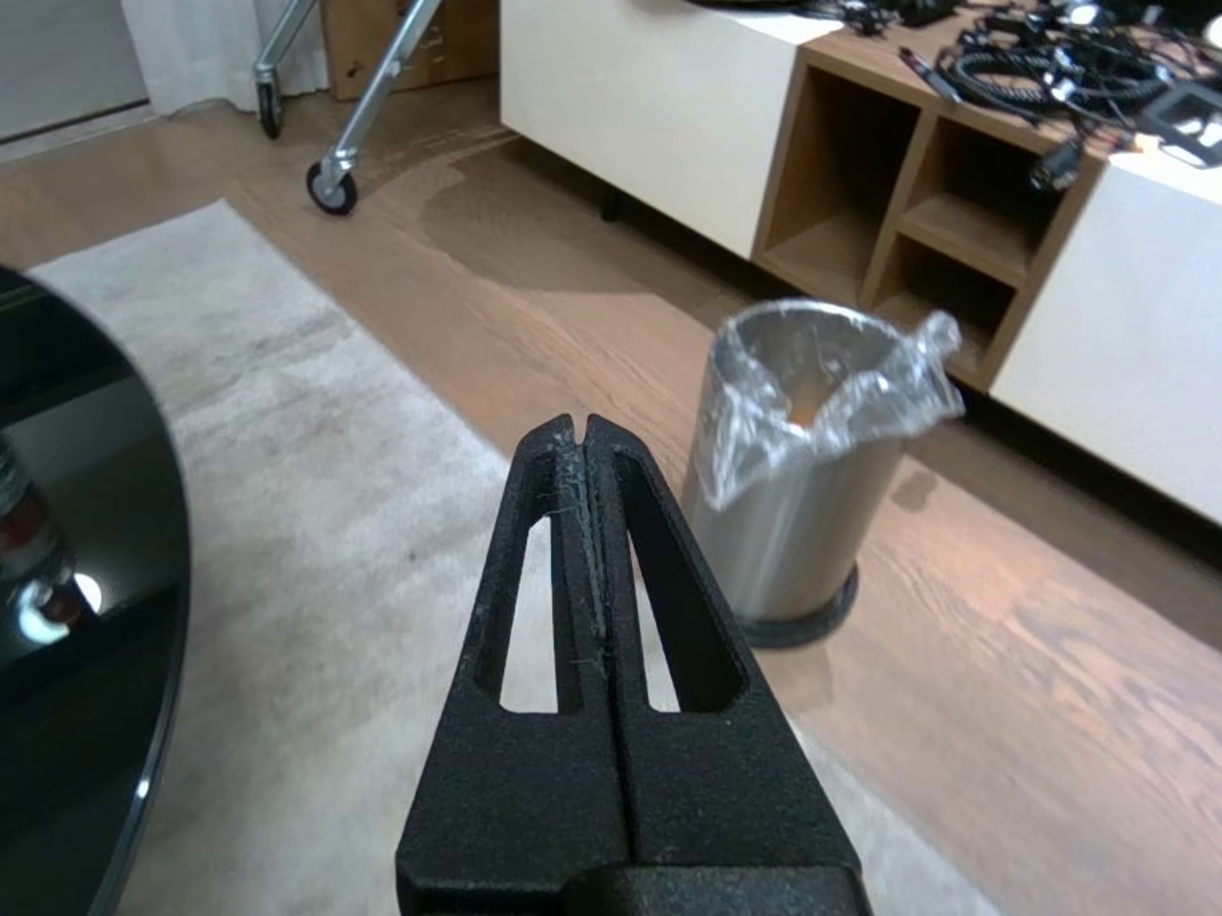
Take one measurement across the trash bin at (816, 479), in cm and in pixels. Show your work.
True size ≈ 36.2 cm
Opposite edges: (784, 646), (850, 310)
Apparent size = √((850 − 784)² + (646 − 310)²) = 342 px
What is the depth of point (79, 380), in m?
0.569
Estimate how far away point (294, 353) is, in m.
1.338
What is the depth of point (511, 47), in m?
1.510
